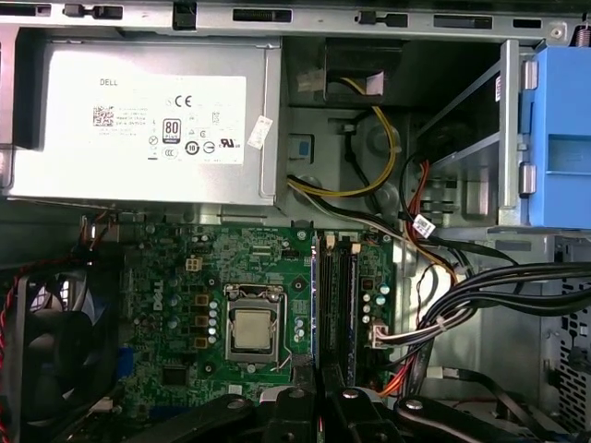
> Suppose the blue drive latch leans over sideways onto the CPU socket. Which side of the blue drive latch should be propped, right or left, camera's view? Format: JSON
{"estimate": "left"}
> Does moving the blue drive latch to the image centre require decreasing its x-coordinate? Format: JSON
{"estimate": "yes"}
